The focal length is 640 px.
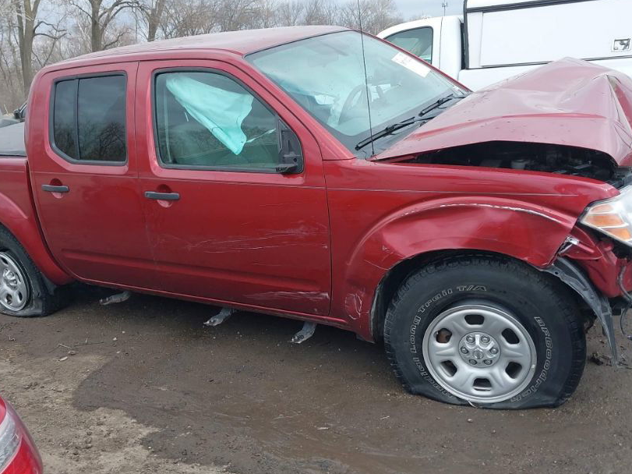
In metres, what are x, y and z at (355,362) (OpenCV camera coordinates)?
(0.23, 0.72, 3.74)

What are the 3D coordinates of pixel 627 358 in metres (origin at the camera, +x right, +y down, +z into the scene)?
(1.66, 0.64, 3.53)

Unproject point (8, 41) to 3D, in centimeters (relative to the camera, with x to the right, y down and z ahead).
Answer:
(-1720, -1091, 3444)

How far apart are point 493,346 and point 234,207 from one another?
145 centimetres

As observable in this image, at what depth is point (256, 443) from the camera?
307cm

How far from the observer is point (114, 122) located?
3750mm

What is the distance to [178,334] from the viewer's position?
4302 mm

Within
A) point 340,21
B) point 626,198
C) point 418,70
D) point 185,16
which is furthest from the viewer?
point 185,16

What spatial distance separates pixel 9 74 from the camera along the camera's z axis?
3635 centimetres

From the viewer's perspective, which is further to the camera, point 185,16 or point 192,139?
point 185,16

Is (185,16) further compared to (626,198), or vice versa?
(185,16)

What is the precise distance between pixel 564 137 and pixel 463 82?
4.77 meters

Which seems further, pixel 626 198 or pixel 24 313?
pixel 24 313

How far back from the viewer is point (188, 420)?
10.9 ft

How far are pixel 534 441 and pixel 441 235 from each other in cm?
98

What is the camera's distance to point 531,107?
3065 millimetres

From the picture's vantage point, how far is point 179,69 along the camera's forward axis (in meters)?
3.50

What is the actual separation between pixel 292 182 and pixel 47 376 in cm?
208

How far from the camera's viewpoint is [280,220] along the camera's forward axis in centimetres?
326

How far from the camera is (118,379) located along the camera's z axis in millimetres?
3805

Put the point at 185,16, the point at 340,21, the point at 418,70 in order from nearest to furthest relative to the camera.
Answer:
the point at 418,70 → the point at 340,21 → the point at 185,16

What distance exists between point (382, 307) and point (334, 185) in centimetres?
68

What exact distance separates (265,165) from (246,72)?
0.50 m
